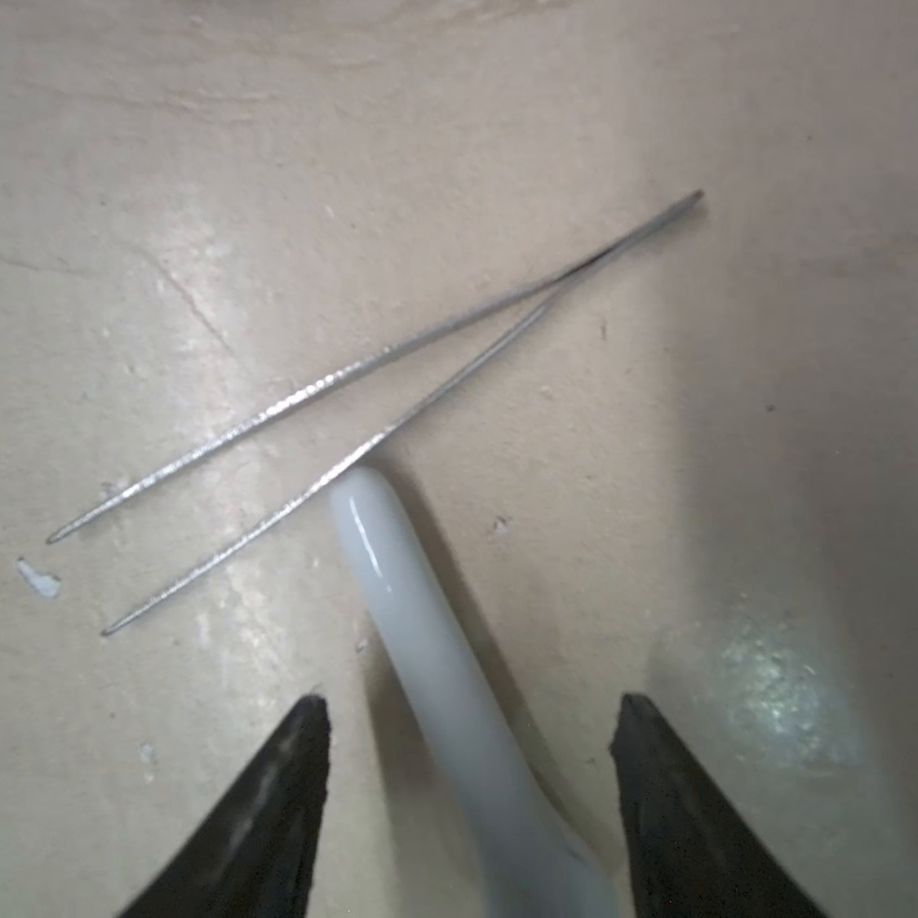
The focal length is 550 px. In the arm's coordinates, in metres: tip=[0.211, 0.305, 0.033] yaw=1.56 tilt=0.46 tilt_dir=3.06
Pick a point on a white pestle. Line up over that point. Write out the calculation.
White pestle: at (427, 659)
Going straight down, the gripper lands at: (465, 696)
Offset right in the picture ≈ -0.007 m
Offset up in the picture ≈ 0.007 m
Picture right, in the arm's axes = (cos(yaw), sin(yaw)) = (cos(1.56), sin(1.56)) = (0.011, 1.000)
Picture up, in the arm's axes = (-sin(yaw), cos(yaw)) = (-1.000, 0.011)
Move = offset right * picture right + offset up * picture up = -0.007 * (0.011, 1.000) + 0.007 * (-1.000, 0.011) = (-0.007, -0.007) m
Goal = tip + move = (0.211, 0.305) + (-0.007, -0.007) = (0.204, 0.298) m
Distance to move = sqrt((-0.007)^2 + (-0.007)^2) = 0.010 m
Lined up to begin with (within 0.02 m)? 0.010 < 0.02, so yes
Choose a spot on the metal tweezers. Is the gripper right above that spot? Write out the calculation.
Metal tweezers: at (633, 240)
Going straight down, the gripper lands at: (465, 696)
Offset right in the picture ≈ 0.033 m
Offset up in the picture ≈ 0.084 m
Picture right, in the arm's axes = (cos(yaw), sin(yaw)) = (cos(1.56), sin(1.56)) = (0.011, 1.000)
Picture up, in the arm's axes = (-sin(yaw), cos(yaw)) = (-1.000, 0.011)
Move = offset right * picture right + offset up * picture up = 0.033 * (0.011, 1.000) + 0.084 * (-1.000, 0.011) = (-0.084, 0.034) m
Goal = tip + move = (0.211, 0.305) + (-0.084, 0.034) = (0.127, 0.339) m
Distance to move = sqrt((-0.084)^2 + 0.034^2) = 0.091 m
Lined up (within 0.02 m)? 0.091 >= 0.02, so no
